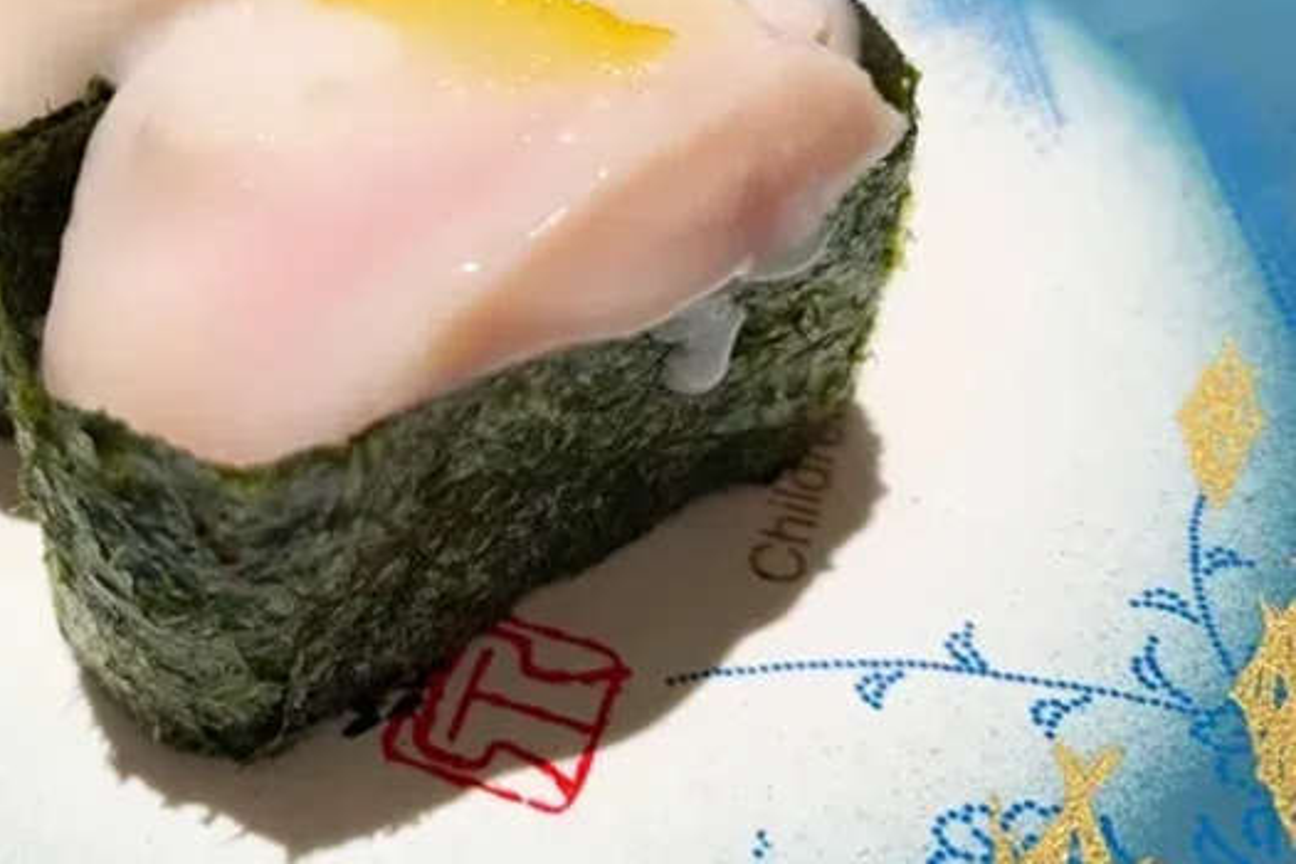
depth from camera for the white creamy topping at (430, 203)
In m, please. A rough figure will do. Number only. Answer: 0.16
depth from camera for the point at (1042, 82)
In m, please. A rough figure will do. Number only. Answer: 0.19
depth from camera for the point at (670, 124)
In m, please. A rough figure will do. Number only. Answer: 0.16
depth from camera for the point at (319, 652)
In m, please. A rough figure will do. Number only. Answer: 0.16
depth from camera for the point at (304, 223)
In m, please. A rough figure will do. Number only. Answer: 0.16
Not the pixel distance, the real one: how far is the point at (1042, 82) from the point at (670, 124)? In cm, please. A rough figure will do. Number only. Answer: 5
